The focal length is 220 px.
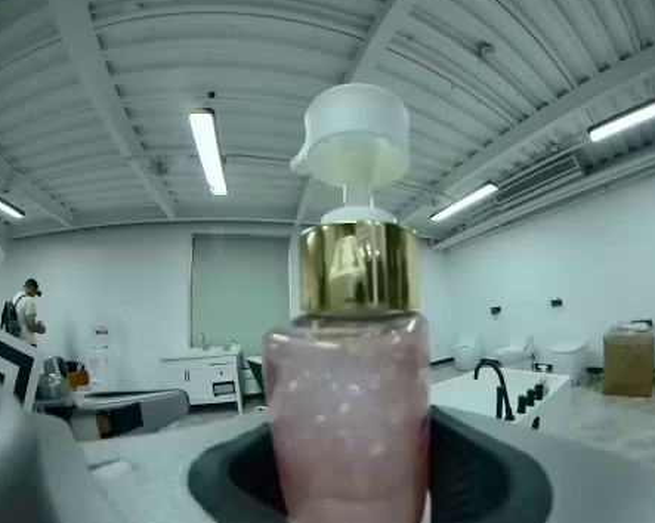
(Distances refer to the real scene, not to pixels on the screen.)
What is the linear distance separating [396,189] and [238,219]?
245.9cm

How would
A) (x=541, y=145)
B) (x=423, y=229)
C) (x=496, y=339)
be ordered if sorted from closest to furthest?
(x=541, y=145) → (x=496, y=339) → (x=423, y=229)

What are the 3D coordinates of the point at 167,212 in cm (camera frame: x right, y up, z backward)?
(-232.2, 76.7, -305.3)

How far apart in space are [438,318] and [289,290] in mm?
3024

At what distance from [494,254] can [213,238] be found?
494.2 centimetres

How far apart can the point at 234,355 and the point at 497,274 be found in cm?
446.3

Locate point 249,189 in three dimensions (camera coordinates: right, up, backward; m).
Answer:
(-1.095, 1.002, -3.127)

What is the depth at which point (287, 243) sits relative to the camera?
156.91 inches

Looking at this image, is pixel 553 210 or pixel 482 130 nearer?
pixel 482 130

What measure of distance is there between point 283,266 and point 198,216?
5.080ft

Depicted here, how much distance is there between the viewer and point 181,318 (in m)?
3.150

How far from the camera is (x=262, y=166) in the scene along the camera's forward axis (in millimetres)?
2664

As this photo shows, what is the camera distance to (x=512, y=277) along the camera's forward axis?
3.067 meters

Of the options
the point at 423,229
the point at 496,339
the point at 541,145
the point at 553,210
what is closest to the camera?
the point at 541,145

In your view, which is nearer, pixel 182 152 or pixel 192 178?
pixel 182 152

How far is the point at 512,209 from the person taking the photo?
276.2 cm

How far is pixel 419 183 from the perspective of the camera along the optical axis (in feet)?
9.874

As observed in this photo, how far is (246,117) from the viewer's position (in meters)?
1.944

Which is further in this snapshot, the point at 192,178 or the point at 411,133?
the point at 192,178

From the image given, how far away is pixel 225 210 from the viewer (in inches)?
138.49

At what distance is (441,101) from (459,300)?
12.573 ft

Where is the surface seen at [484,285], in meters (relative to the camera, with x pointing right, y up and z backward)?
(2.958, -0.390, -3.609)

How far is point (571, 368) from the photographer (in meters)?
1.506
